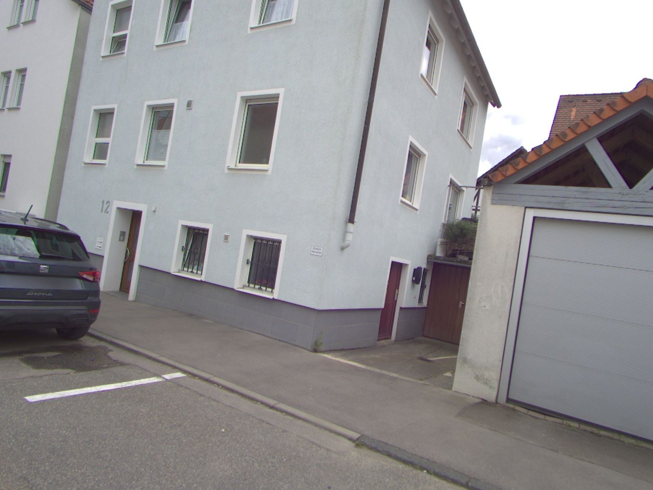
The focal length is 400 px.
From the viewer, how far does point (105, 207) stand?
1038 cm

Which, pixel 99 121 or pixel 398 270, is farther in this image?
pixel 99 121

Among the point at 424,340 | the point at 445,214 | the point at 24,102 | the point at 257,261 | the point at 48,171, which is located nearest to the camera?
the point at 257,261

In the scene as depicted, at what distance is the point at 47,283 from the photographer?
4936 millimetres

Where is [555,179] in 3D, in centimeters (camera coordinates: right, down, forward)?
(342, -94, 583)

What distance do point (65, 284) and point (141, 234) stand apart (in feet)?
14.8

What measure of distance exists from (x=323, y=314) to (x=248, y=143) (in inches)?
154

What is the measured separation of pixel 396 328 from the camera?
31.5 feet

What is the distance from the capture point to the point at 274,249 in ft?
24.9

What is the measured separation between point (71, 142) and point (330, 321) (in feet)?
30.5

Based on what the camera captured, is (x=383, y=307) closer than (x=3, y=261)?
No

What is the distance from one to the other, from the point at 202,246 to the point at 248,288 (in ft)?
5.22

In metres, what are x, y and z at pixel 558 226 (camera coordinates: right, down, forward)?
(3.02, -0.23, 5.07)

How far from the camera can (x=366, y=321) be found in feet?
26.7

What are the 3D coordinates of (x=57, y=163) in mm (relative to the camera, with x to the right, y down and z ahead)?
(-7728, -2264, 12227)

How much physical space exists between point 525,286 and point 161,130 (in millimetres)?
9247

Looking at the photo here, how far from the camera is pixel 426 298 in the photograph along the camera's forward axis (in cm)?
1109

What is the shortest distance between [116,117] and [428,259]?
8659 millimetres

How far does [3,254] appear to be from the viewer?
4541mm

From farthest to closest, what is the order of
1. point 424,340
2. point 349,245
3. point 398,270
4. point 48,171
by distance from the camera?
1. point 48,171
2. point 424,340
3. point 398,270
4. point 349,245

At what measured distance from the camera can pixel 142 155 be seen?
9.91m

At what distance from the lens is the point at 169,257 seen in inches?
348

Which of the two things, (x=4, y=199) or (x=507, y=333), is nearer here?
(x=507, y=333)
